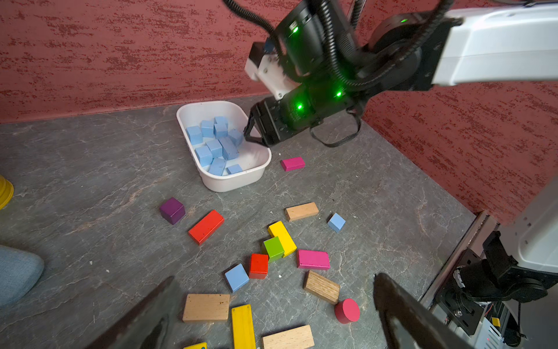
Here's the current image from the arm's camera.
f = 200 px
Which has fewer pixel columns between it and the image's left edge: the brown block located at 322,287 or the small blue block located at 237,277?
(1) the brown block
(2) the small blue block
(2) the small blue block
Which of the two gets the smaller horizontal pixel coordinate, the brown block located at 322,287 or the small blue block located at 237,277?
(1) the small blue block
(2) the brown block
(1) the small blue block
